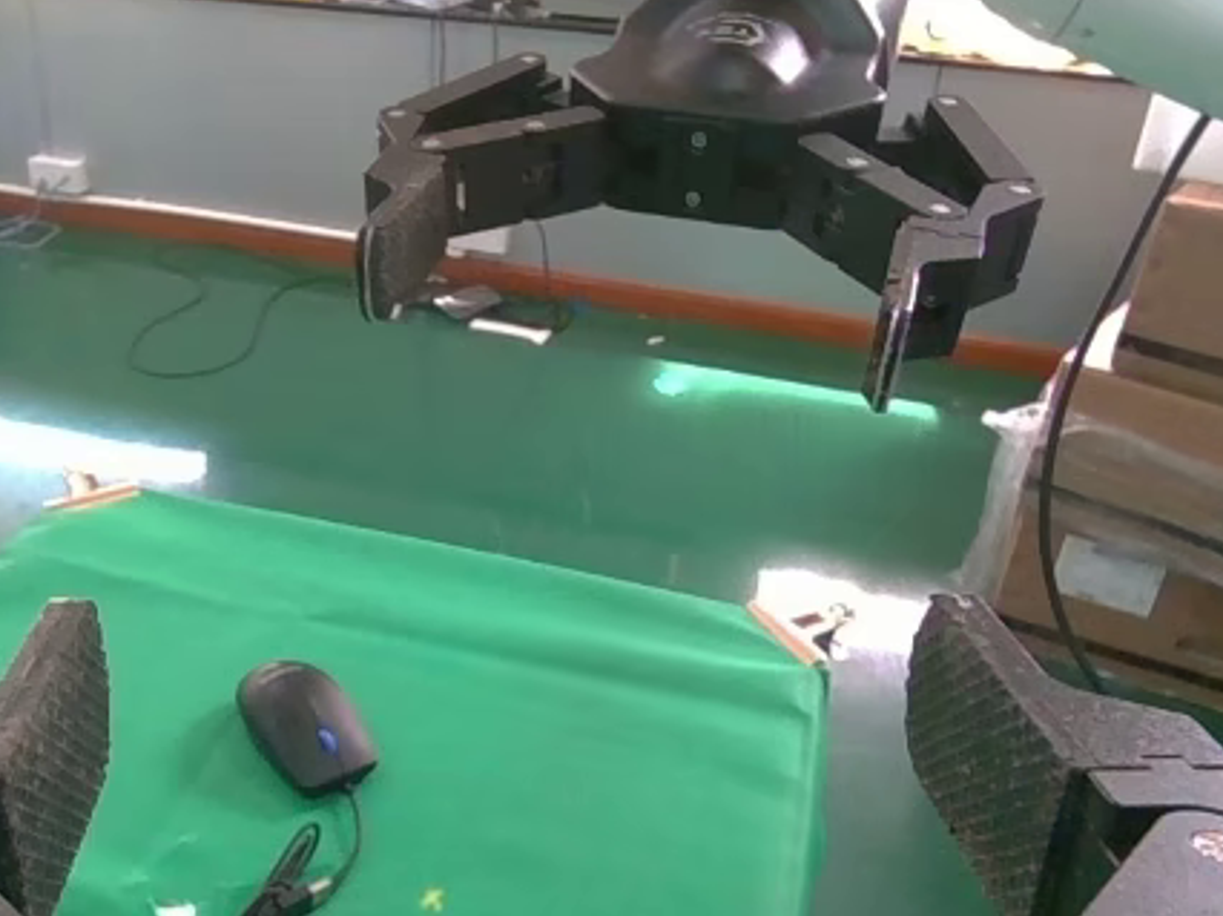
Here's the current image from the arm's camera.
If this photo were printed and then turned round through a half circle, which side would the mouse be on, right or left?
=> right
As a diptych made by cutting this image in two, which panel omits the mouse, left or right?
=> right
